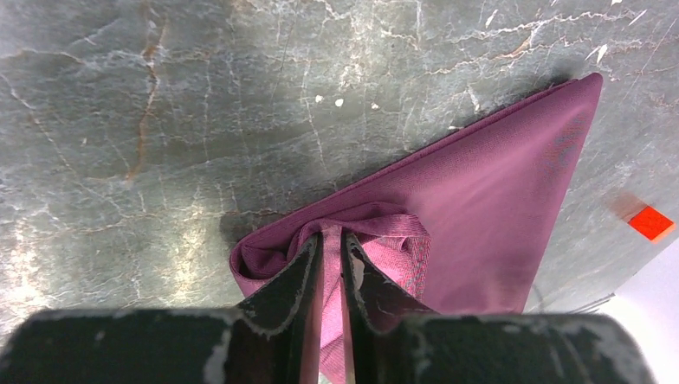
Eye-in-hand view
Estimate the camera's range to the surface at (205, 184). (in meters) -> Looks like 0.112 m.
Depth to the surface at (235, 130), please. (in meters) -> 0.104 m or so.
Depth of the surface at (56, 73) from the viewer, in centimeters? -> The camera is 7.6 cm from the surface at (56, 73).
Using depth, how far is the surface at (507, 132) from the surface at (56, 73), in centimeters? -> 14.8 cm
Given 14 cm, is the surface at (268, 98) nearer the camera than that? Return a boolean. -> True
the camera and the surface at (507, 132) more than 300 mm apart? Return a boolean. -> False
